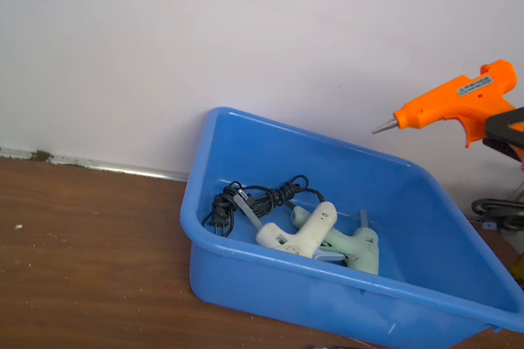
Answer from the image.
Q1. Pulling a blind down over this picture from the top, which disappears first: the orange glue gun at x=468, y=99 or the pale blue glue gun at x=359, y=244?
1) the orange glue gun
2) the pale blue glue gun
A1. 1

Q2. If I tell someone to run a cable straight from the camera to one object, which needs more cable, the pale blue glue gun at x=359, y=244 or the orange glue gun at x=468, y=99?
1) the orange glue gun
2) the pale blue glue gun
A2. 2

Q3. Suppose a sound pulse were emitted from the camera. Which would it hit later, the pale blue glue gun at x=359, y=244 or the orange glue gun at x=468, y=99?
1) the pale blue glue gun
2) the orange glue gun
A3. 1

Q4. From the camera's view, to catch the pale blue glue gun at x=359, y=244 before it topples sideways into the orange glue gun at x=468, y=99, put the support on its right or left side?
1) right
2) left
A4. 1

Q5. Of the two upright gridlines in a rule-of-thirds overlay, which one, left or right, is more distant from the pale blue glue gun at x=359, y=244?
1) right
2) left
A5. 2

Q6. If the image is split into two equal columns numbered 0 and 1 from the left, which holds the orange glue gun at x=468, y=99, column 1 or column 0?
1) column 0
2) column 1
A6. 2

